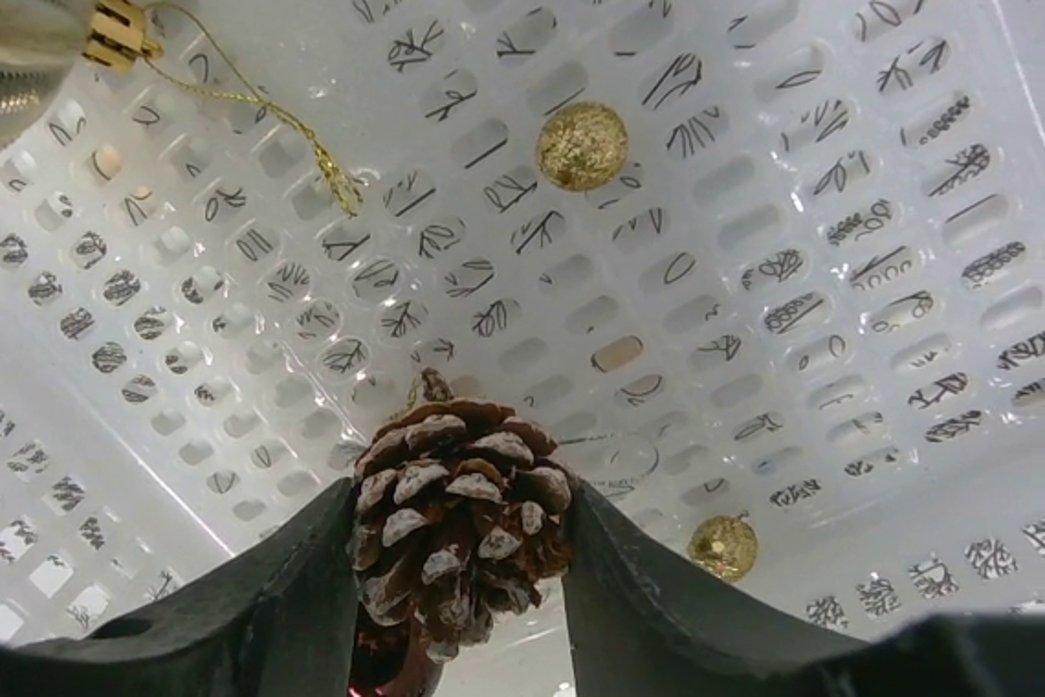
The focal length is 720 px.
From a fixed spot the same distance from both, which of the frosted pine cone or the gold glitter bauble @ (582, 147) would need less zoom to fill the frame? Return JSON.
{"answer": "the frosted pine cone"}
In Hebrew reading order, which of the dark brown bauble @ (395, 679) or the gold glitter bauble @ (582, 147) would be read last? Return JSON.
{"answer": "the dark brown bauble"}
Holding which one near the lens would still let the robot see more of the scene, the frosted pine cone or the gold glitter bauble @ (582, 147)? Return JSON.
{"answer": "the gold glitter bauble"}
Would the basket @ (142, 340) be left of centre in a horizontally flipped copy of this image? Return JSON.
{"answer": "no"}
